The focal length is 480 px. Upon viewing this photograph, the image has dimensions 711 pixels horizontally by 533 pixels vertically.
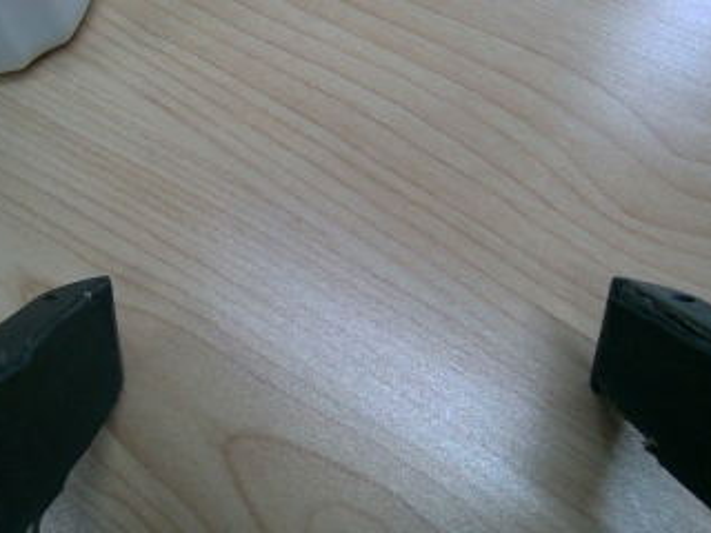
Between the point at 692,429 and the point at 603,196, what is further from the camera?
the point at 603,196

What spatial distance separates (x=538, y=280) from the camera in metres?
0.111

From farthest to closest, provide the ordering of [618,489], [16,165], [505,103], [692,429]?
[505,103] > [16,165] > [618,489] > [692,429]

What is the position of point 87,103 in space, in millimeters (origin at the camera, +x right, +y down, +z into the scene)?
(-72, -44, 124)

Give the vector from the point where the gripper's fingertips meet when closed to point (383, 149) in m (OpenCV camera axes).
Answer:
(0.008, -0.036, 0.011)

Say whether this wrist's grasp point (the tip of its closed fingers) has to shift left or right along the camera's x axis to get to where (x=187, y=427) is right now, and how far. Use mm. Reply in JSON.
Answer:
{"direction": "left", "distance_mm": 31}

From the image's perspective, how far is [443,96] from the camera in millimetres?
133

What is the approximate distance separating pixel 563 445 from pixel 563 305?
1.15 inches

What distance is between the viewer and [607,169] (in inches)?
4.96

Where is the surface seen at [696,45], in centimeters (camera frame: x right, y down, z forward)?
(9.9, -6.4, 14.9)

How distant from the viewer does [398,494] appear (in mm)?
89

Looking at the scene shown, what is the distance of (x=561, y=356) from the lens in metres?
0.103

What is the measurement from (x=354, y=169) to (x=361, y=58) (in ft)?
0.129

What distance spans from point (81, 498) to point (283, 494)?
0.121ft

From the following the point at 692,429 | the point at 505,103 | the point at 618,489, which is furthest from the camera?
the point at 505,103

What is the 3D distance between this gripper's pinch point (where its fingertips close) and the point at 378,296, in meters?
0.009

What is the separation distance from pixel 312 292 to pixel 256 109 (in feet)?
0.179

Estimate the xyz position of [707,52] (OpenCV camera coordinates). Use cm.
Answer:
(10.1, -6.2, 14.8)

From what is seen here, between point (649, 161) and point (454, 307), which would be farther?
point (649, 161)

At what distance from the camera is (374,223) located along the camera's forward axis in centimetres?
11.4

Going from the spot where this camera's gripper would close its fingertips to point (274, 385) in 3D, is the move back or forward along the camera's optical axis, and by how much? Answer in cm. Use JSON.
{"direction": "back", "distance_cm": 1.7}

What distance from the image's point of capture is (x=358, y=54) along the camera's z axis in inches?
5.45

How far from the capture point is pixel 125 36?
136mm

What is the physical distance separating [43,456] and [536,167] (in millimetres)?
119

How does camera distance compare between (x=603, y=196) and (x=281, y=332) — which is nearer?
(x=281, y=332)

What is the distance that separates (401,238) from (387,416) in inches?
1.58

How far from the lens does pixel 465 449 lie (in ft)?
0.306
